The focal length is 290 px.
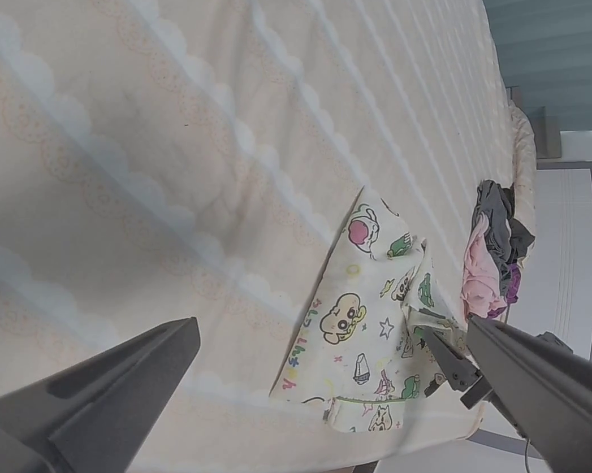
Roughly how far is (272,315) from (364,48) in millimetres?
289

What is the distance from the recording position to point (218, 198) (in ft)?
0.619

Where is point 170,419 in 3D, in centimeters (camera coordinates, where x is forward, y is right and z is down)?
(17.8, -8.4, 12.3)

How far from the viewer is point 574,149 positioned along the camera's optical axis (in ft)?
3.970

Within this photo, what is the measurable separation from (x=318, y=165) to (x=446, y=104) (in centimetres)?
38.5

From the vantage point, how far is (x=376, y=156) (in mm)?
311

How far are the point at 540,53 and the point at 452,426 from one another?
1.711 metres

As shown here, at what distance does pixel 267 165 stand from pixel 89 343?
0.161 metres

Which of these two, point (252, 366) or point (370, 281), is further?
point (370, 281)

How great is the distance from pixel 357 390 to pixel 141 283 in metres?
0.211

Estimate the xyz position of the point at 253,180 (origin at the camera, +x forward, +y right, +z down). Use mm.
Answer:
(206, -31, -39)

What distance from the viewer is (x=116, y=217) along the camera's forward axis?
0.147 m

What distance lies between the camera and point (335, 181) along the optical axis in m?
0.268

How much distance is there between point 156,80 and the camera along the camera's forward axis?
0.148 m

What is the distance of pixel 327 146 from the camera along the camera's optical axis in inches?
10.00

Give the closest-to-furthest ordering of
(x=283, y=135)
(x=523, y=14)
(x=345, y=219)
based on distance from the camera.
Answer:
(x=283, y=135) → (x=345, y=219) → (x=523, y=14)

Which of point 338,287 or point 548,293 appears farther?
point 548,293

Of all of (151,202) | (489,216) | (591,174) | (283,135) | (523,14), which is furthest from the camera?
(591,174)

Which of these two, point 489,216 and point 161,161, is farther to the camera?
point 489,216

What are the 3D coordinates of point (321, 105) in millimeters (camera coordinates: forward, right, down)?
(243, 21, -116)

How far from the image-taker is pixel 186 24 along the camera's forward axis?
0.150m

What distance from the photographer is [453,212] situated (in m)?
0.518

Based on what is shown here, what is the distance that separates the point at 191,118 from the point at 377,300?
22.3 centimetres
